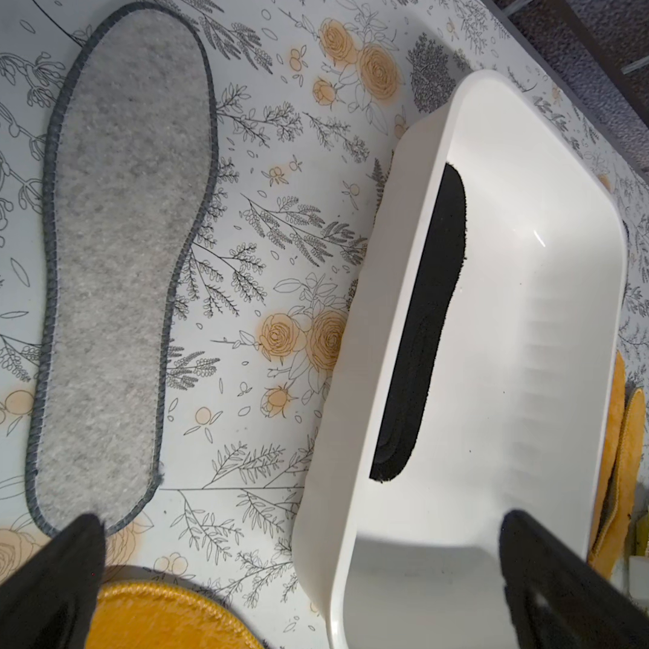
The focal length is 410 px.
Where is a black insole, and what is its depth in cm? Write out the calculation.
Pixel: (442, 260)
Edge pixels: (386, 480), (462, 180)
Size in the image = sqrt((462 - 386)^2 + (480 - 180)^2) = 309 px
True size: about 22.6 cm
Depth = focal length * true size / size in the image = 410 * 22.6 / 309 = 30.0 cm
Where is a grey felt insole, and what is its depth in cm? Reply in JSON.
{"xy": [131, 174], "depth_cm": 21.8}
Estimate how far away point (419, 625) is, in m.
0.28
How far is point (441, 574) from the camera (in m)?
0.33
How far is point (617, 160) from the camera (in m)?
0.51
